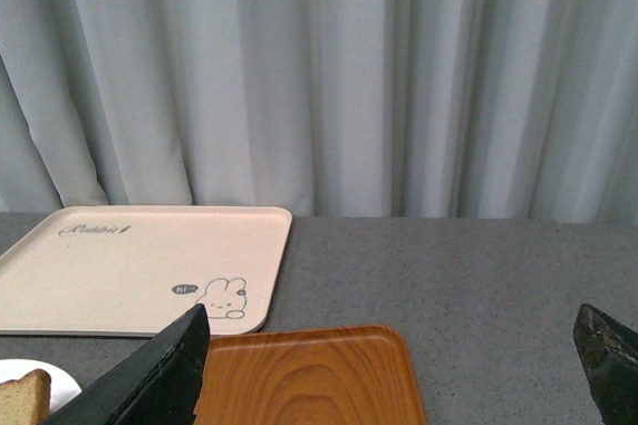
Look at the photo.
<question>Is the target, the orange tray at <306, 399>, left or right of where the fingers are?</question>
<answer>Left.</answer>
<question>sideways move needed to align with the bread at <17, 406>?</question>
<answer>Left by 26.2 centimetres.</answer>
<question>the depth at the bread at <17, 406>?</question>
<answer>Roughly 33.9 centimetres.</answer>
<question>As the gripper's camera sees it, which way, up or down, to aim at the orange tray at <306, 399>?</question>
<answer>Down.</answer>
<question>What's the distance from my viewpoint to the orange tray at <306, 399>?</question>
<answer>Roughly 40.9 centimetres.</answer>
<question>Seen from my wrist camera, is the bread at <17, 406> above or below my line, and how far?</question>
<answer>Down by 22.8 centimetres.</answer>
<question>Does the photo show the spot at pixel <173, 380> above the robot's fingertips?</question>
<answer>No.</answer>
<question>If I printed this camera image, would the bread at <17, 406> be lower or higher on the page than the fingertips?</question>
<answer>Lower.</answer>
